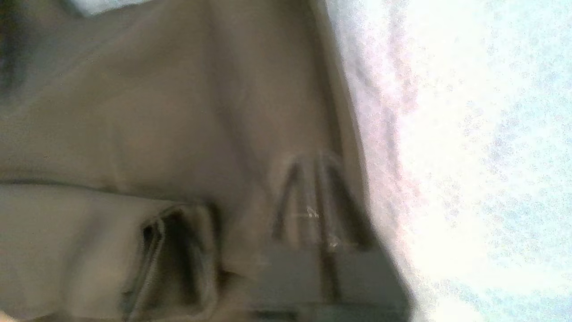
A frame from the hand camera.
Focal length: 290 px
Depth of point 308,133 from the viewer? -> Estimated at 15.8 centimetres.
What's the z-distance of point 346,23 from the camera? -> Its depth is about 18.8 centimetres.
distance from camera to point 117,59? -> Depth: 18.9 centimetres.
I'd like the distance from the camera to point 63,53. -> Approximately 21.0 centimetres.
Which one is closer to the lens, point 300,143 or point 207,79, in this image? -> Point 300,143, it seems.
